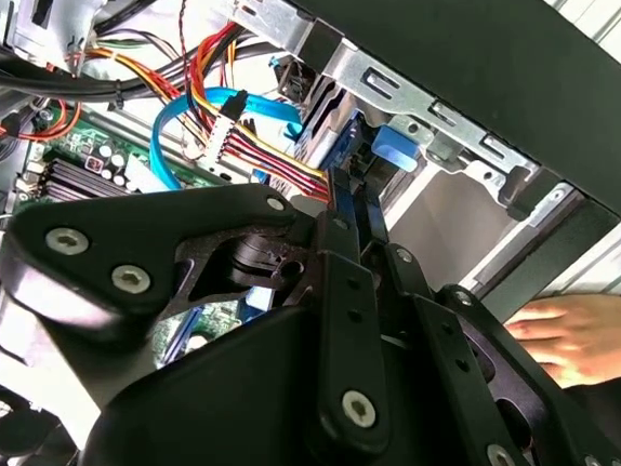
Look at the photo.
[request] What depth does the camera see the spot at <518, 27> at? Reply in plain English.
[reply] The depth of the spot at <518, 27> is 119 millimeters.
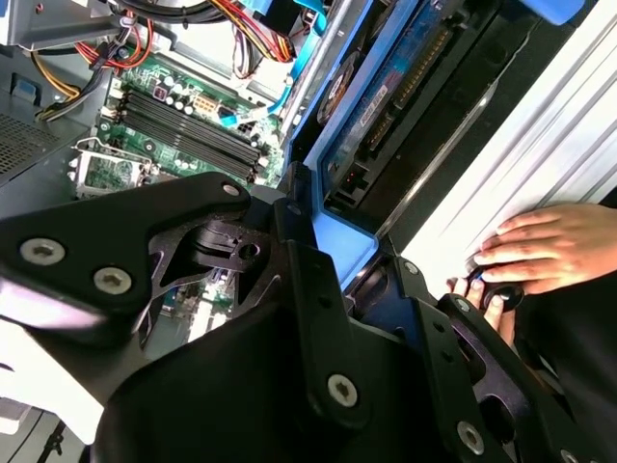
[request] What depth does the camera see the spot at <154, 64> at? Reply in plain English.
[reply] The depth of the spot at <154, 64> is 338 millimeters.
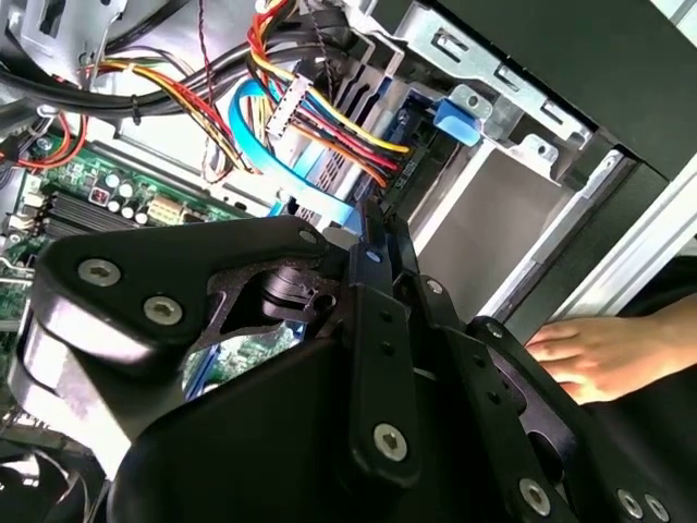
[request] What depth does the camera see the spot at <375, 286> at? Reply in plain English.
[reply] The depth of the spot at <375, 286> is 108 millimeters.
